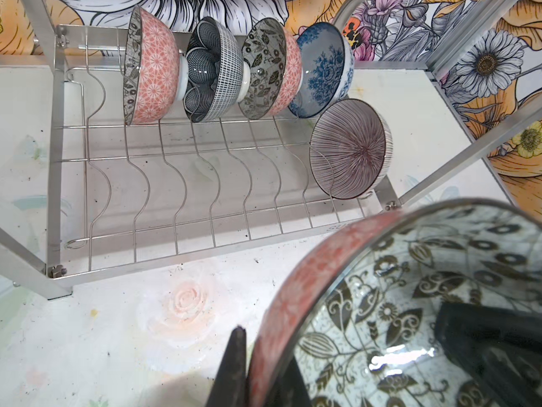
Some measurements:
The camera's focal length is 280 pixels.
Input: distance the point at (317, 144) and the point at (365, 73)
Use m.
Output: 0.274
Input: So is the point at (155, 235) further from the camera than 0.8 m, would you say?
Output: no
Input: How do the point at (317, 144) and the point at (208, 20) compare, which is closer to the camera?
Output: point at (208, 20)
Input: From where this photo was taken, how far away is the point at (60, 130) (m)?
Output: 0.277
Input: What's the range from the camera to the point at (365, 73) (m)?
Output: 0.560
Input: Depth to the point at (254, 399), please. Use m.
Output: 0.069
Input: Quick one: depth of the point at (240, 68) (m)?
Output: 0.308
